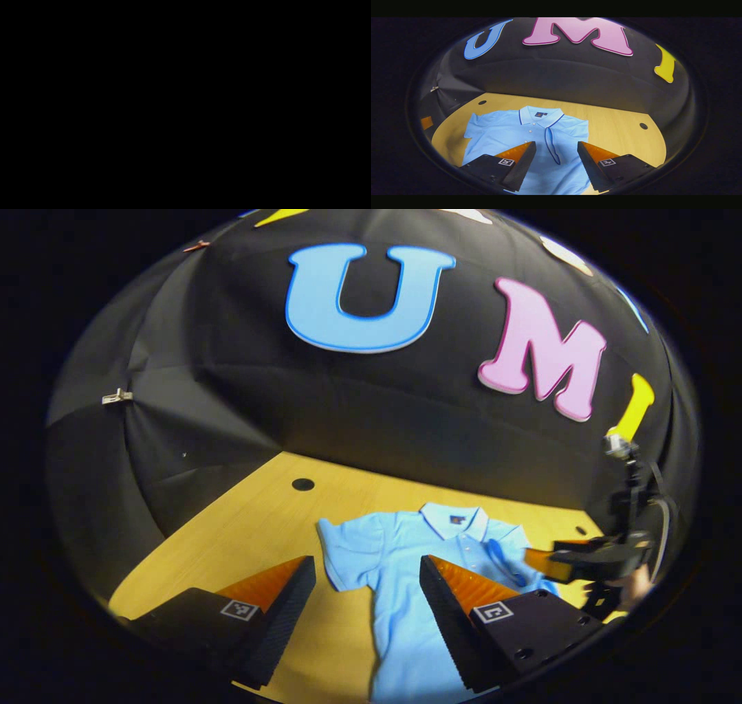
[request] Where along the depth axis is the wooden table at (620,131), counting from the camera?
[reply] 287 mm
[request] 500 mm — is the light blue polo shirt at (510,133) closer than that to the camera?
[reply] Yes
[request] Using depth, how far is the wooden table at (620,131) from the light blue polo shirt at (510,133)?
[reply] 432 mm
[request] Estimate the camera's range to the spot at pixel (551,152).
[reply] 219 mm
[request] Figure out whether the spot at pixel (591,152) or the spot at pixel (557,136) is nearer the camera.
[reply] The spot at pixel (591,152)
